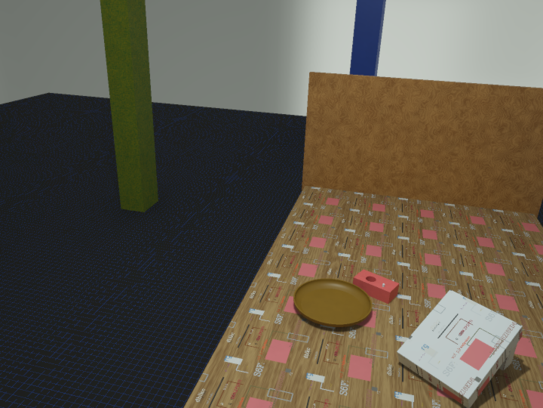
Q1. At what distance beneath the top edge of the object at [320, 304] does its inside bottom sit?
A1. 1.6 cm

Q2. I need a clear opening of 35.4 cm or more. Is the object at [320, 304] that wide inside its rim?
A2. no

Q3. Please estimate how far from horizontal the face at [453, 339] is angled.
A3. 25°

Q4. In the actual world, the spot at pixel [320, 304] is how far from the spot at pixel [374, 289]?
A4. 13.0 cm

